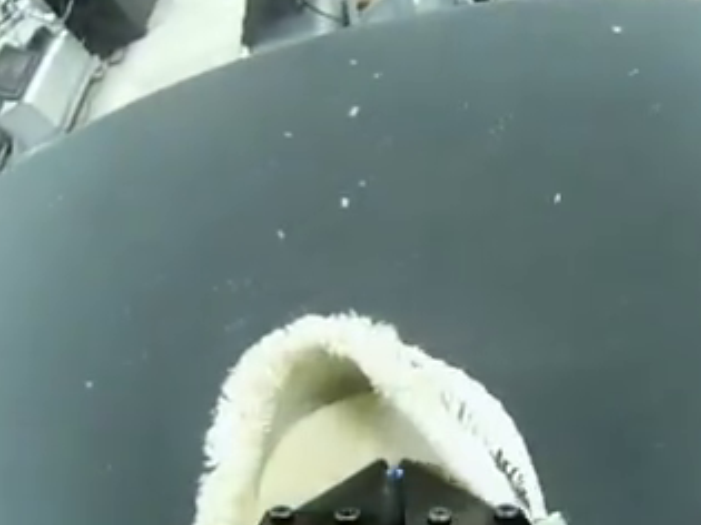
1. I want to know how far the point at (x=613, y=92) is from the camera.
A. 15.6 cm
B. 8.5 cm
A. 15.6 cm
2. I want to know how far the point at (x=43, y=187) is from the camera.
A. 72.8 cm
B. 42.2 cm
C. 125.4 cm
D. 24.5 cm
D. 24.5 cm
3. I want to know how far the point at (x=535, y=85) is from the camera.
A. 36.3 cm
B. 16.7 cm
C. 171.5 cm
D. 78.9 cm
B. 16.7 cm
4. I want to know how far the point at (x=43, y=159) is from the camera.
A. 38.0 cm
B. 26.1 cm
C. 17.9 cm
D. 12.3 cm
B. 26.1 cm
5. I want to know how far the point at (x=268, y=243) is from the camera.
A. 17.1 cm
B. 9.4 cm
A. 17.1 cm
